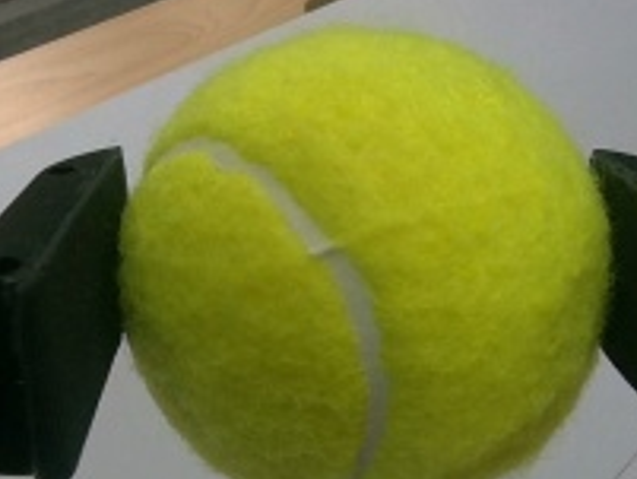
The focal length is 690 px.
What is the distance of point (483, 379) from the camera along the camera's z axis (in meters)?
0.083

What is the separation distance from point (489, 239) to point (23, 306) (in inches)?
2.10

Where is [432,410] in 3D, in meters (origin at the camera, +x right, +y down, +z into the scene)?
(0.014, 0.021, 0.083)

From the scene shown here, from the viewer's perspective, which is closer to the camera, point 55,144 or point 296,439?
point 296,439

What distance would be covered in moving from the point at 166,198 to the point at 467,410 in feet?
0.154

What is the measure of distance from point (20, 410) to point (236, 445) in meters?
0.028

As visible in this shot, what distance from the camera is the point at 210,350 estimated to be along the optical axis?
87mm

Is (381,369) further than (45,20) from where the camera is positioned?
No

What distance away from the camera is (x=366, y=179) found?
8.1 centimetres

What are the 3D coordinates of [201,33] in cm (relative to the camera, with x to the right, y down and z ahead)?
(-7.8, -13.8, 46.2)

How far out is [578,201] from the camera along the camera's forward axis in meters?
0.093

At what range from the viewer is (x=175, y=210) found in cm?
8.9

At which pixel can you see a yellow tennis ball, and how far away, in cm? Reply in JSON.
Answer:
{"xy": [366, 264], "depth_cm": 7.9}

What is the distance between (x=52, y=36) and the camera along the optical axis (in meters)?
1.626

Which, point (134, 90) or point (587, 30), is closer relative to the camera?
point (134, 90)

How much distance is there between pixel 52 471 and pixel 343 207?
47mm

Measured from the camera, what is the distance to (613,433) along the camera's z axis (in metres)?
0.257

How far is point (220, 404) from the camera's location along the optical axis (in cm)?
8.9
